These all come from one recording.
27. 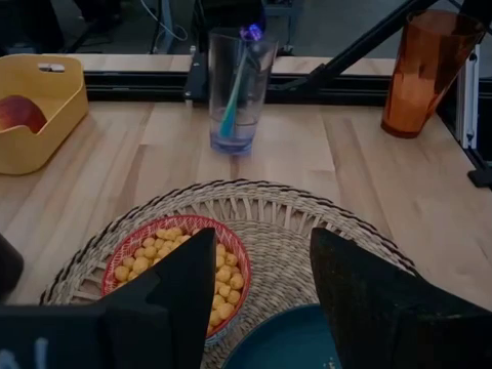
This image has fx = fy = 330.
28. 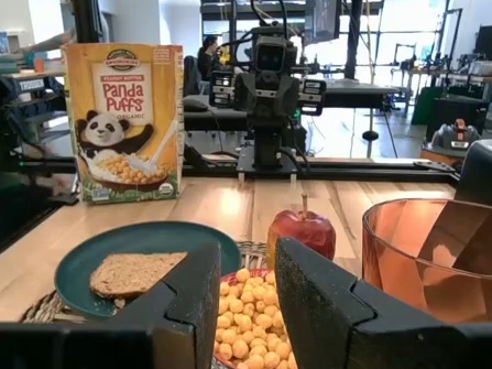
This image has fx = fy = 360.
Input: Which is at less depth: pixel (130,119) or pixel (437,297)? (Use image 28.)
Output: Pixel (437,297).
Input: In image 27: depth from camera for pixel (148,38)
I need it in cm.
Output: 273.2 cm.
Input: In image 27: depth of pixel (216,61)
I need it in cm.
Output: 37.2 cm.
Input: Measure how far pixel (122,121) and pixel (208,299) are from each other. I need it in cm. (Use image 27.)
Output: 48.4 cm.
